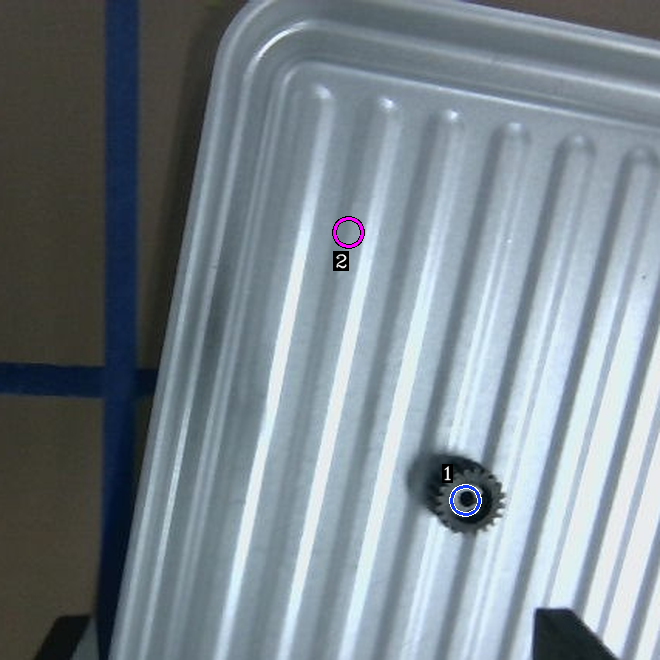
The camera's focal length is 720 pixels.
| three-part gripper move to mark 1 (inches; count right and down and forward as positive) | 2.0, -0.5, 2.4 |
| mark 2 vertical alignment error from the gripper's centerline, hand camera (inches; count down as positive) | -3.6 |
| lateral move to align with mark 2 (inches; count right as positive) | 0.6 |
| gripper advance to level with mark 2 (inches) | 2.7 |
